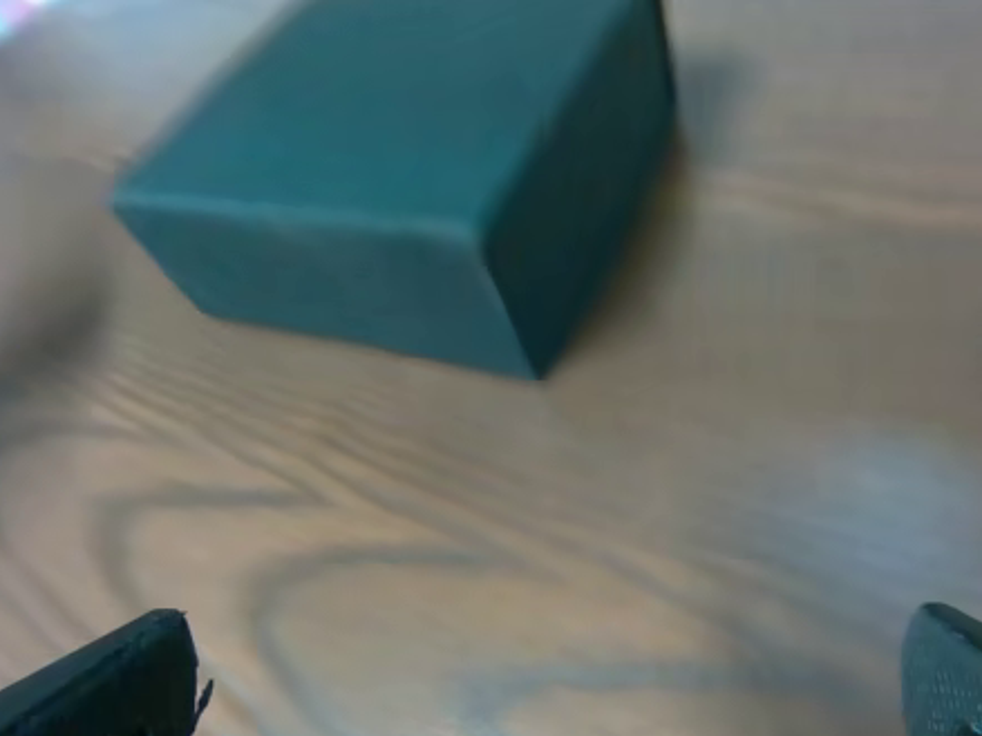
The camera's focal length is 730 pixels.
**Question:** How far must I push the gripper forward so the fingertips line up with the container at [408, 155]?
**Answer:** about 20 cm

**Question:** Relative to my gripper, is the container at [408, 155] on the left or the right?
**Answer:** left

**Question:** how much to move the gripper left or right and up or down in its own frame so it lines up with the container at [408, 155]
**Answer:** left by 5 cm, up by 4 cm

